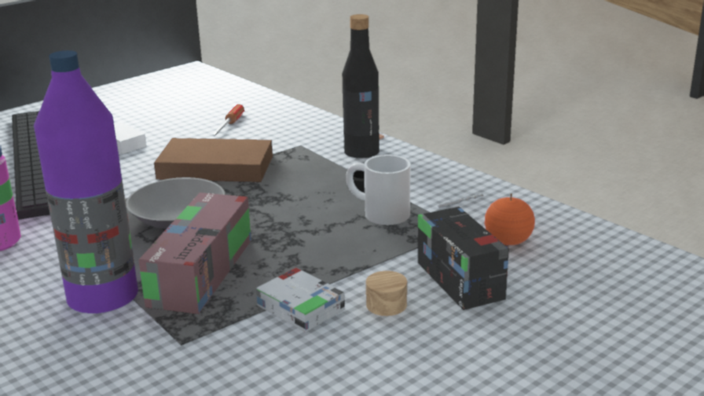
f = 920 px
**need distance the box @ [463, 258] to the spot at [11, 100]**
~108.0 cm

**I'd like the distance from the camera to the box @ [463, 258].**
107.3 cm, roughly.

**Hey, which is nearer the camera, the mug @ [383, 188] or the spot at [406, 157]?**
That's the mug @ [383, 188].

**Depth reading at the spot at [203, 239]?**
Looks like 113.0 cm.

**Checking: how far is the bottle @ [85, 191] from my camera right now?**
I'd say 104.0 cm.

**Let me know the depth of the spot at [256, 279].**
Around 117.4 cm.

